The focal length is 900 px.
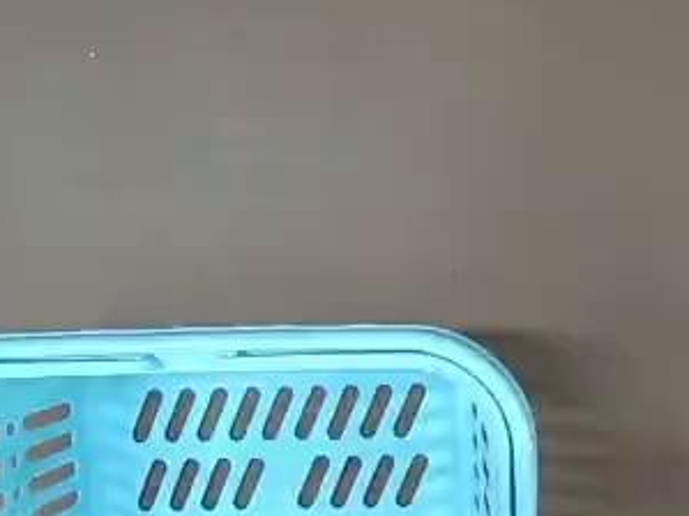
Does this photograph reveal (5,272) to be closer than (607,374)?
No

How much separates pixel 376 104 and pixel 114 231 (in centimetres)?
19.0

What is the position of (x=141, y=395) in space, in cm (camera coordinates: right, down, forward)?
(-13.3, 9.3, 61.3)

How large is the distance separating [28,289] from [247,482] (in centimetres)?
19.2

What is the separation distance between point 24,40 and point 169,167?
12.1 centimetres

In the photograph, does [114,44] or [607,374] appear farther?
[114,44]

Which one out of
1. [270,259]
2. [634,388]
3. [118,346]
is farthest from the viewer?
[270,259]

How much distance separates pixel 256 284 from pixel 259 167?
2.96 inches

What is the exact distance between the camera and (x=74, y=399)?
0.601 meters

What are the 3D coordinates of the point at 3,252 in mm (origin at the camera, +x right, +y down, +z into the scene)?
(-221, -1, 627)

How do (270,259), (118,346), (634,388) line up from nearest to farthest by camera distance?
(118,346)
(634,388)
(270,259)

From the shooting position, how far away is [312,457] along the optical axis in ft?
1.950

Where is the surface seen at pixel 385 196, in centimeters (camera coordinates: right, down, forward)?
(2.8, -3.8, 58.5)

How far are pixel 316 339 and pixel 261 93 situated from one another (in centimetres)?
23.5

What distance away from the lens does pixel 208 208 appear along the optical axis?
23.78 inches

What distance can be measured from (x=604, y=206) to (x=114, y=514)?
0.386 m

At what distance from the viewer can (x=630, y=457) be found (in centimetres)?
56.1

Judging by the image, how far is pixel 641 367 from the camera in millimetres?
559

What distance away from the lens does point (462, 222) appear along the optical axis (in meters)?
0.577

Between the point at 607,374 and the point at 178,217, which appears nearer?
the point at 607,374

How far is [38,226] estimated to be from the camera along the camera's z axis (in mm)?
623

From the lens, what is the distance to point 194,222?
0.606m

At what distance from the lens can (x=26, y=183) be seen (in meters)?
0.623
